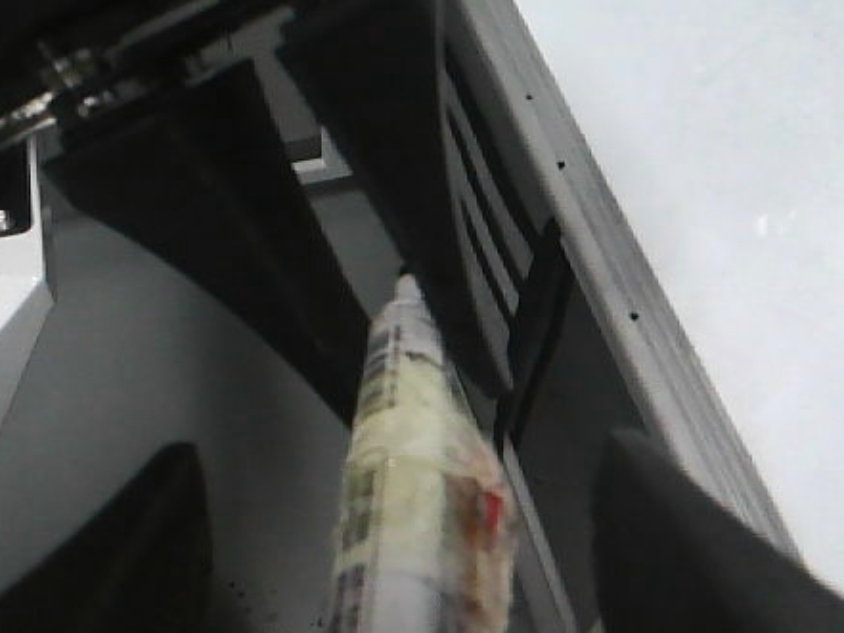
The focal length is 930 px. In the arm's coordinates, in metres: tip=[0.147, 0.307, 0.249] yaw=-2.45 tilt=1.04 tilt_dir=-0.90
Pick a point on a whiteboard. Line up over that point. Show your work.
Whiteboard: at (783, 102)
Going straight down, the gripper lands at: (413, 505)
Gap right in the image ~ 0.117 m
Gap up in the image ~ 0.162 m
Image right, in the arm's axes = (cos(yaw), sin(yaw)) = (cos(-2.45), sin(-2.45)) = (-0.770, -0.638)
Image up, in the arm's axes = (-sin(yaw), cos(yaw)) = (0.638, -0.770)
Move = gap right * image right + gap up * image up = 0.117 * (-0.770, -0.638) + 0.162 * (0.638, -0.770) = (0.013, -0.199) m
New position = tip + move = (0.147, 0.307) + (0.013, -0.199) = (0.160, 0.108) m
Length of the move = sqrt(0.013**2 + (-0.199)**2) = 0.199 m
Lined up before moving (within 0.02 m)? 0.199 >= 0.02, so no
